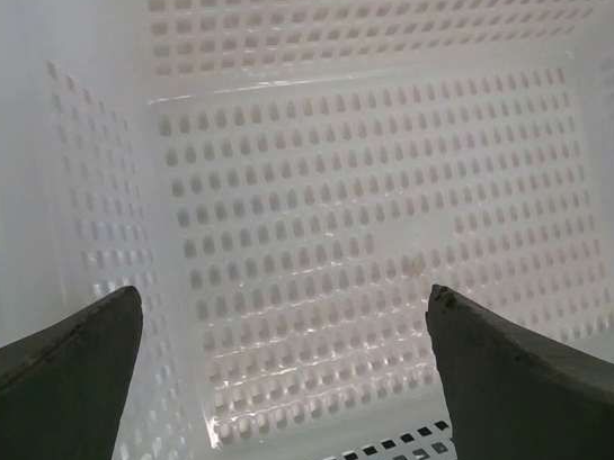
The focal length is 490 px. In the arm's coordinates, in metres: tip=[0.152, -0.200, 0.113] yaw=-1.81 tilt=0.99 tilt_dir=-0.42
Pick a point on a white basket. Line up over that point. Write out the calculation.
White basket: at (284, 144)
Where the gripper would land: (232, 292)
Gap right in the picture: about 0.027 m
Gap up in the picture: about 0.079 m
Picture right, in the arm's axes = (cos(yaw), sin(yaw)) = (cos(-1.81), sin(-1.81)) = (-0.237, -0.972)
Picture up, in the arm's axes = (-sin(yaw), cos(yaw)) = (0.972, -0.237)
Move = gap right * picture right + gap up * picture up = 0.027 * (-0.237, -0.972) + 0.079 * (0.972, -0.237) = (0.070, -0.045) m
Goal = tip + move = (0.152, -0.200) + (0.070, -0.045) = (0.222, -0.245) m
Length of the move = sqrt(0.070^2 + (-0.045)^2) = 0.083 m
Lined up before the move (within 0.02 m)? 0.083 >= 0.02, so no
